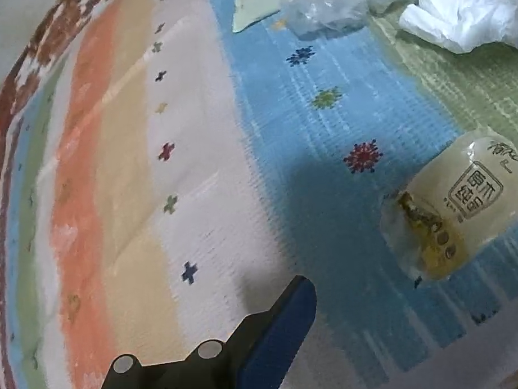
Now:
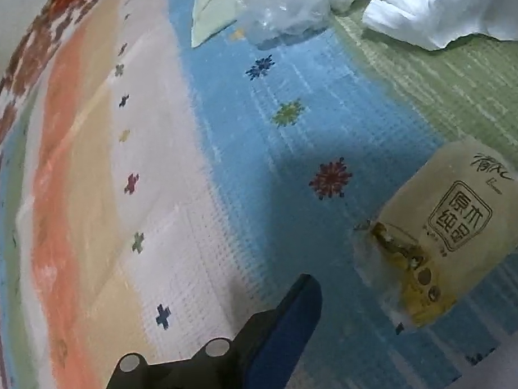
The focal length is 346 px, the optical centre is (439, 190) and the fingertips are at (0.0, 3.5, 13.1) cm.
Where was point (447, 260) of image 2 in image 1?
[462, 226]
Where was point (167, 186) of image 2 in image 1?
[204, 154]
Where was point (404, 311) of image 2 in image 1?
[422, 267]
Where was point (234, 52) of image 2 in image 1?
[275, 40]
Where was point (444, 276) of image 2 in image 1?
[459, 238]
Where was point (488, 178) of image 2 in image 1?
[501, 160]
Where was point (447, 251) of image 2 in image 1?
[464, 218]
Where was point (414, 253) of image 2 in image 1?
[434, 220]
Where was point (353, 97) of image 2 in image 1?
[387, 88]
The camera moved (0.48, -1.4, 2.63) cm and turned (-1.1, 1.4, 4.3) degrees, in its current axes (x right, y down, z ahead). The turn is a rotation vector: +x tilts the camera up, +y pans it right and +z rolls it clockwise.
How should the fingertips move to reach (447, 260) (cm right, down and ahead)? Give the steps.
In image 1: (462, 226)
Lens distortion: small
With the camera's turn undone = (462, 226) rotated by (1.1, -1.4, -4.3) degrees = (456, 218)
Disparity in y = 218 - 260 = -42 px
Pixels from centre = 218 - 190 = 28 px
Depth = (focal length * move down - pixels from centre * move ahead) / disparity = (346 * (-1.4) - 28 * 2.63) / (-42) = (-484.4 - 73.64) / (-42) = -558.04 / (-42) = 13.3 cm
Right of the camera = (x - centre x) * depth / focal length = (447 - 439) * 13.3 / 346 = 0.3 cm
Down from the camera = (y - centre y) * depth / focal length = (260 - 190) * 13.3 / 346 = 2.7 cm
From the fingertips = (right, down, depth) - fingertips = (0.3, 2.7, 13.3) - (0.0, 3.5, 13.1) = (0.3, -0.8, 0.2) cm
Is that point where the fingertips would close? yes
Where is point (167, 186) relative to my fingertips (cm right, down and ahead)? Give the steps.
In image 1: (204, 154)
Lens distortion: too large to triangulate
Depth ~ 18.4 cm
Right of the camera ~ -18.7 cm
Down from the camera ~ -0.3 cm
From the fingertips = (right, down, depth) - fingertips = (-18.7, -0.3, 18.4) - (0.0, 3.5, 13.1) = (-18.7, -3.8, 5.3) cm
Is that point where the fingertips would close? no
